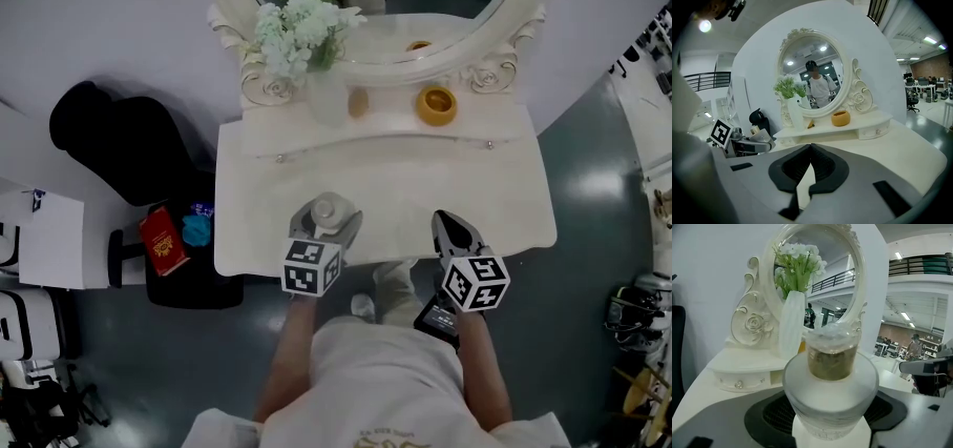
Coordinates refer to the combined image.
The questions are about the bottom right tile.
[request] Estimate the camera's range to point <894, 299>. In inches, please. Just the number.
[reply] 96.2
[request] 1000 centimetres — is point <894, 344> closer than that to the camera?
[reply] Yes.
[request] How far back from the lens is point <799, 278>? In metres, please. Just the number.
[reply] 0.227
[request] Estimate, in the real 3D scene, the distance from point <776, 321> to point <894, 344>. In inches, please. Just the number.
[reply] 257.5
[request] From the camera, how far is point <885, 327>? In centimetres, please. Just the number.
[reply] 444.6
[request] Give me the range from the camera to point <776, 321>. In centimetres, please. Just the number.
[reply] 31.9
